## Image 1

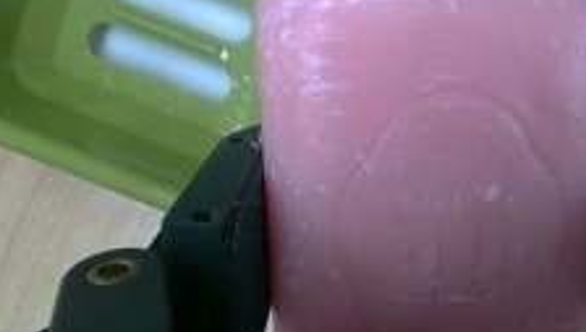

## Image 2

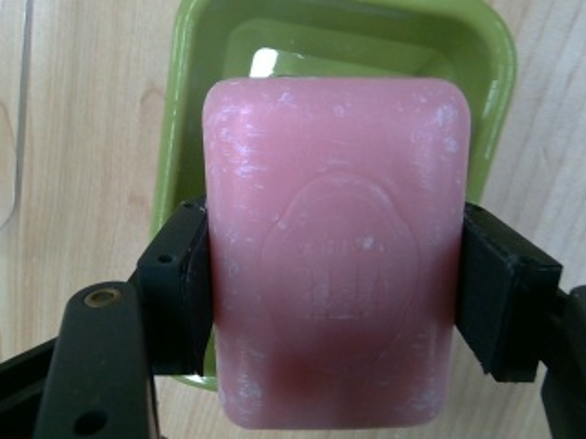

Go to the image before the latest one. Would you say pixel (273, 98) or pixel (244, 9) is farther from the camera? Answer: Pixel (244, 9).
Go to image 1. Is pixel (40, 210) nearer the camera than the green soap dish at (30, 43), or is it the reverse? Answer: The green soap dish at (30, 43).
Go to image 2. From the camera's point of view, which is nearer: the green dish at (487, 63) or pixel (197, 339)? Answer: Pixel (197, 339).
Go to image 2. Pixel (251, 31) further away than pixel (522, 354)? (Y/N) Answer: Y.
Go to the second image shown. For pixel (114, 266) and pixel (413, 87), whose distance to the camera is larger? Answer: Pixel (114, 266).
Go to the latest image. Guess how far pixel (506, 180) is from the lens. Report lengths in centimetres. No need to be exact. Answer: 14 centimetres.
